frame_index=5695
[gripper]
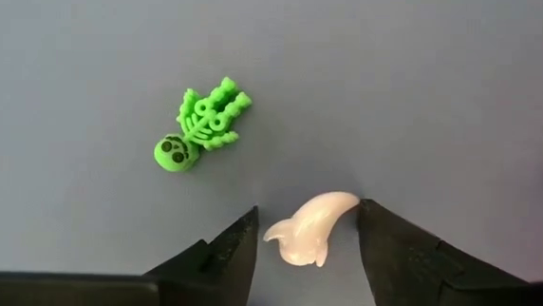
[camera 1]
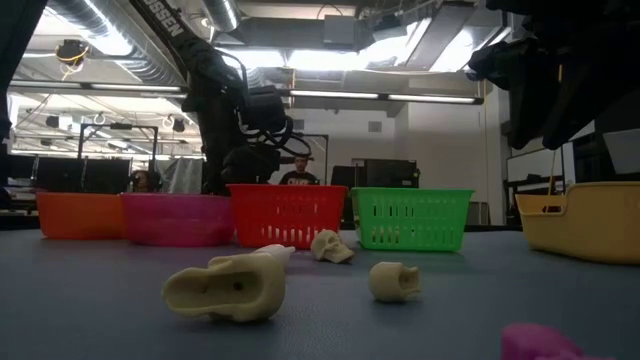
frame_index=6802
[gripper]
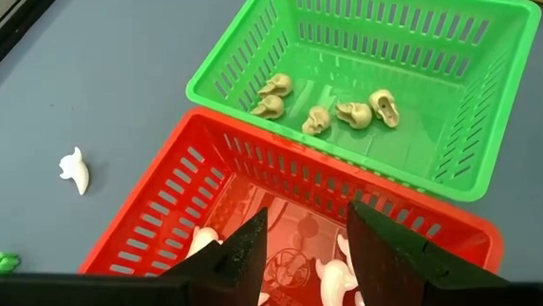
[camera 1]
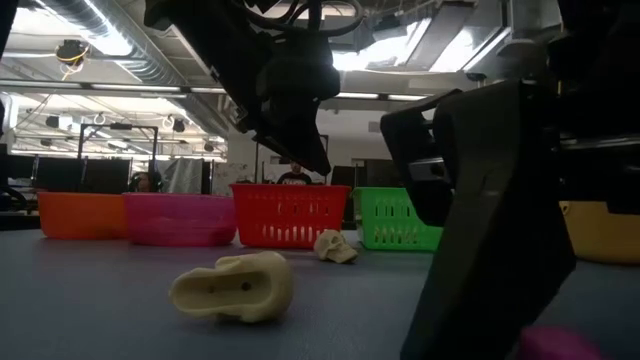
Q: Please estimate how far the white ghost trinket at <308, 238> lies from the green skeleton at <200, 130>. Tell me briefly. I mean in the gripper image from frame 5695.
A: About 0.048 meters apart.
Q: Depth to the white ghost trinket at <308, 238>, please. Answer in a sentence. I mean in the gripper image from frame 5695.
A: It's 0.099 meters away.
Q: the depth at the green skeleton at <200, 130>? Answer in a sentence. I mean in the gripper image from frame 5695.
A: I'd say 0.093 meters.
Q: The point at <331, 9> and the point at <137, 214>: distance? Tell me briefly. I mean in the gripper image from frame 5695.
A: 0.095 meters or so.
